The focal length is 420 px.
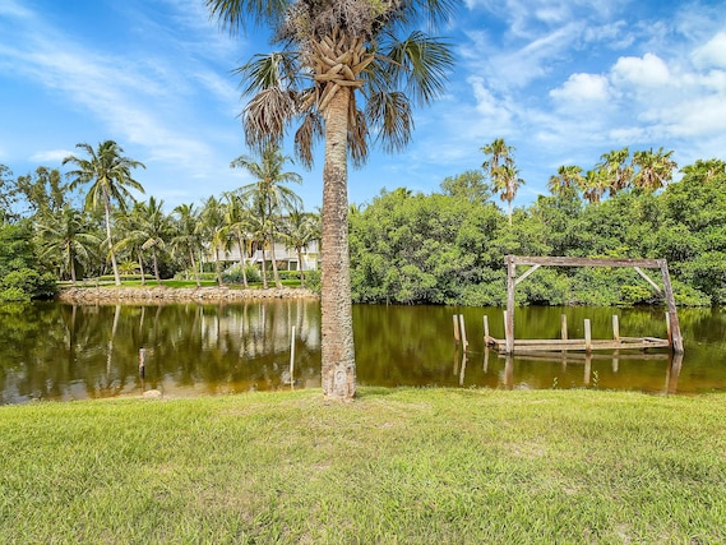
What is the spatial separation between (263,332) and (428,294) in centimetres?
1757

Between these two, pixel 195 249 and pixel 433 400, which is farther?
pixel 195 249

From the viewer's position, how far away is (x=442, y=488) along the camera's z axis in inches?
147

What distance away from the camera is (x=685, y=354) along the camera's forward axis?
17.1 m

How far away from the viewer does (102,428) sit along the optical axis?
208 inches

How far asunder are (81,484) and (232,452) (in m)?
1.41

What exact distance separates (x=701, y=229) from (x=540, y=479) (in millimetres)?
40166

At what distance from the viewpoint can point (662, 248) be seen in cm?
3472

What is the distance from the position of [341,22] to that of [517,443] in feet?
22.3

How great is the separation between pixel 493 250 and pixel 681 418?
98.9 feet

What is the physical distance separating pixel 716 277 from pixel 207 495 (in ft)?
139

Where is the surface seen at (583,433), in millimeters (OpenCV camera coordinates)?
(2771, 2021, 5316)

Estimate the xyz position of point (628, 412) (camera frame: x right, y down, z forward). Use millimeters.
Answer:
(4044, 2142, 6472)

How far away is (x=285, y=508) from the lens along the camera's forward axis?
3395 millimetres

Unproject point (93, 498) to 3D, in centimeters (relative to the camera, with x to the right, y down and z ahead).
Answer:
(-227, 190, 344)

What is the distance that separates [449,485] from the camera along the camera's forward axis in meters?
3.79

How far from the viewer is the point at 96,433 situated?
5.08 meters

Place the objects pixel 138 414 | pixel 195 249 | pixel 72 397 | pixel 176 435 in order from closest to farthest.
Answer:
pixel 176 435 → pixel 138 414 → pixel 72 397 → pixel 195 249

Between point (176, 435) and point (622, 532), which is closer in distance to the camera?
point (622, 532)

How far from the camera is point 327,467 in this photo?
13.9ft

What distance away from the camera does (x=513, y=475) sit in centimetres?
402

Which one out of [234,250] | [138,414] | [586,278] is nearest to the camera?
[138,414]

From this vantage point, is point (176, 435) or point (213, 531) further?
point (176, 435)
